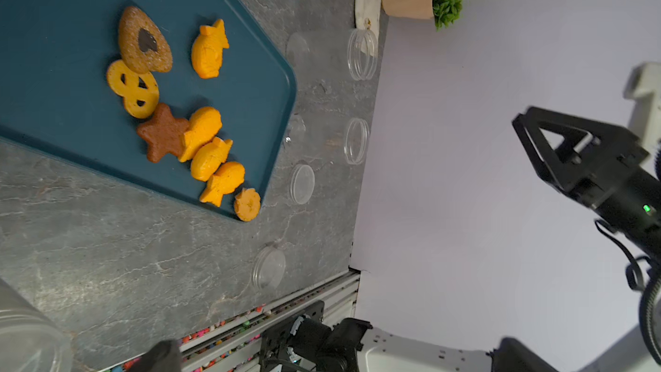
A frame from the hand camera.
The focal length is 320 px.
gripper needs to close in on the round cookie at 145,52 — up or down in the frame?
up
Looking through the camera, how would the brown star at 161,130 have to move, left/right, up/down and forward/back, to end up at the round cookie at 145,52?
0.3 centimetres left / 5.9 centimetres up / 2.0 centimetres back
